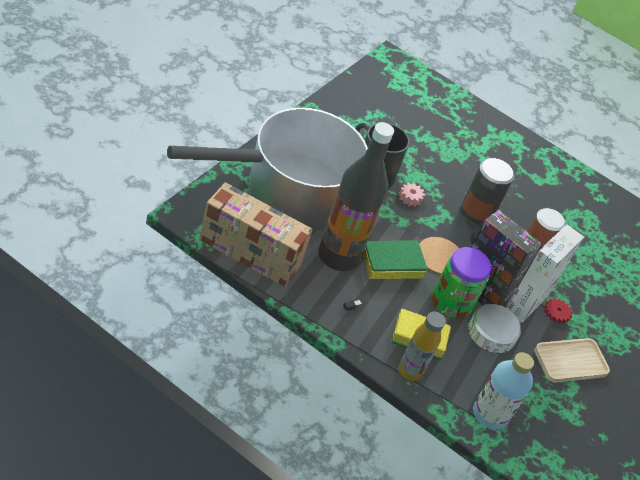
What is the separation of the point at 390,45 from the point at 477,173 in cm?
50.8

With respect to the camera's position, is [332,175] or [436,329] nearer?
[436,329]

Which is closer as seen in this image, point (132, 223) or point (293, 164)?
point (293, 164)

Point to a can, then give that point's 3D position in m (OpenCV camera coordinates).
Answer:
[486,190], at (0.303, -0.090, 1.881)

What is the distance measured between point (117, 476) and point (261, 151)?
23.39 inches

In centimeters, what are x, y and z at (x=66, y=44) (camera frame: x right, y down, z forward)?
(-73.8, -56.9, 300.8)

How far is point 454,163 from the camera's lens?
6.748 ft

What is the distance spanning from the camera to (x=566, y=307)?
1.84m

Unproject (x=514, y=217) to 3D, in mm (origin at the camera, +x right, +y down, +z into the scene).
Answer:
(374, -43, 1990)

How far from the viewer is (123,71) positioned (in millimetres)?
2985

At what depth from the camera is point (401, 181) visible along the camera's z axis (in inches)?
78.23

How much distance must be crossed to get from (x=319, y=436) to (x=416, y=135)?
71.7 cm

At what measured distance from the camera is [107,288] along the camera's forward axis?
2457 millimetres

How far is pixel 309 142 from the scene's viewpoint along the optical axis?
1.94 meters

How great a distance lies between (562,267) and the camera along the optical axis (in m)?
1.77

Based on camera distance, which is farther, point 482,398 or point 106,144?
point 106,144

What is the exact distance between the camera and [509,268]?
5.680 feet

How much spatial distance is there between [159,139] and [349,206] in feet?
4.15

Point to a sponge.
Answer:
[394,260]
